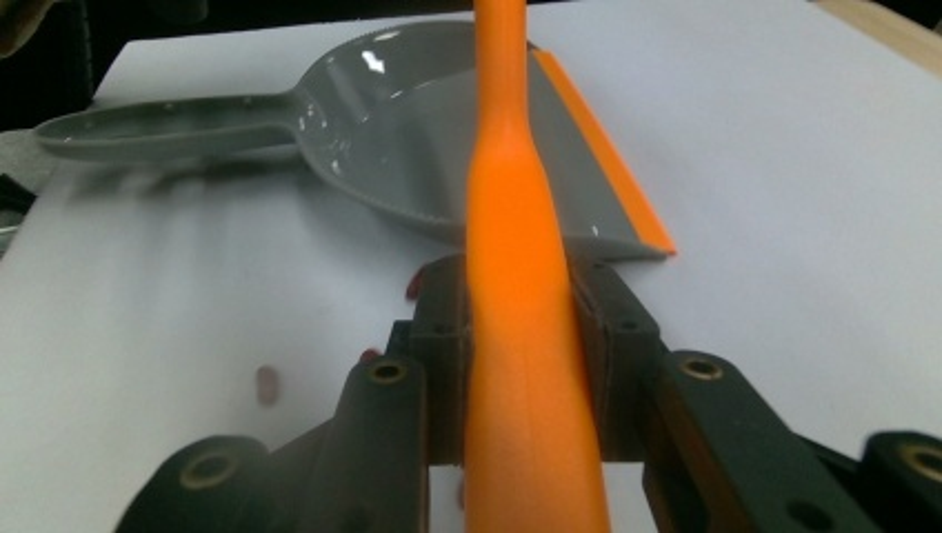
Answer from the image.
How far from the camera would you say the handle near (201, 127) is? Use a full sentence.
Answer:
The camera sees the handle near (201, 127) at a depth of 0.205 meters.
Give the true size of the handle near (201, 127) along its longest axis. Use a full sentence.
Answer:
Measured along its longest side, the handle near (201, 127) is about 0.097 meters.
